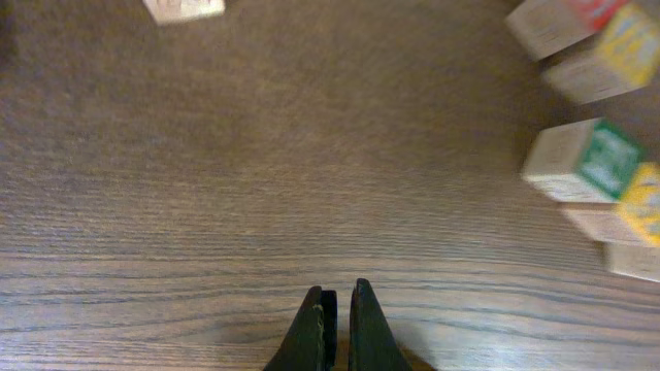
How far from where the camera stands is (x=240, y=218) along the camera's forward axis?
152 millimetres

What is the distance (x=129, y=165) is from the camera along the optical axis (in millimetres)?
143

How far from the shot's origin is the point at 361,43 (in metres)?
0.17

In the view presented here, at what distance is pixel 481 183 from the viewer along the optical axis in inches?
6.99

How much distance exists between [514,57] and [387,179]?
10.2 centimetres

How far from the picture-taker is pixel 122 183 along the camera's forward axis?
14.2cm

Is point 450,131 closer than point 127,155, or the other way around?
point 127,155

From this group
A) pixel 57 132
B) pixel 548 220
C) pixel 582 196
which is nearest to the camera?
pixel 57 132

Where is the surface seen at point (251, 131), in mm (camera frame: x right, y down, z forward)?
(-37, -25, 155)

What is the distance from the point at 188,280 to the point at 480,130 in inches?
6.39

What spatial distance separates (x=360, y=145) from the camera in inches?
6.49

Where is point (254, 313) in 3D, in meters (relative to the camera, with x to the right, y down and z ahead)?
(-0.035, 0.058, 0.151)

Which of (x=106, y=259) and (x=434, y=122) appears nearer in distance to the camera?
(x=106, y=259)

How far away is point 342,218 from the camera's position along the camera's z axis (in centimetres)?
16.1

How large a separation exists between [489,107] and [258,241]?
13.9 cm

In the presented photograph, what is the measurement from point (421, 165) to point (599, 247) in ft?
0.39

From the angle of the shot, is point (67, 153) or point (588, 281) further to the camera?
point (588, 281)

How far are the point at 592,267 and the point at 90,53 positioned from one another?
27.7 centimetres

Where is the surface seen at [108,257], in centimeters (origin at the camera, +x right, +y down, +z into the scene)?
(-9.4, 3.0, 14.0)

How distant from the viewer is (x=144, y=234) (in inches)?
5.64

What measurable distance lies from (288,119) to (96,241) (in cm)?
9.8

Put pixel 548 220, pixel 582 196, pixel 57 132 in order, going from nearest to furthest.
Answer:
pixel 57 132 → pixel 582 196 → pixel 548 220

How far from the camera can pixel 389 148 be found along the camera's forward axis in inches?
6.61
